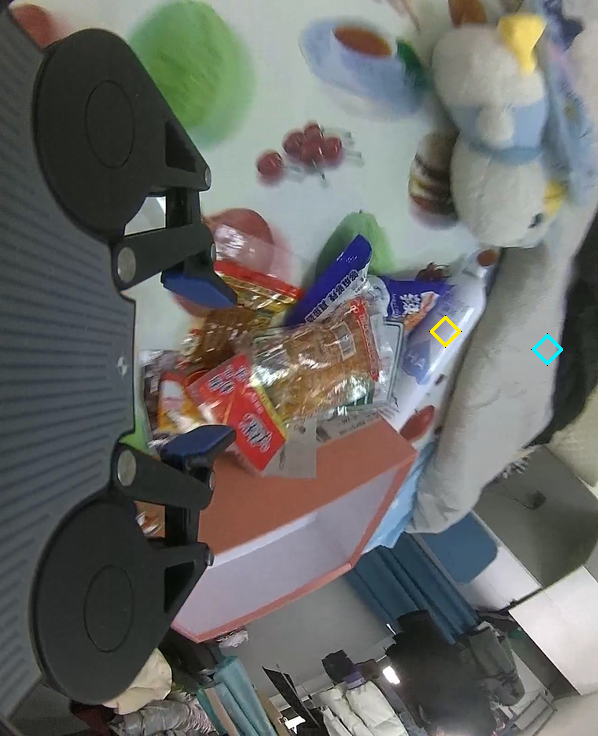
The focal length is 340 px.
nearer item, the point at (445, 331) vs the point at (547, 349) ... point at (445, 331)
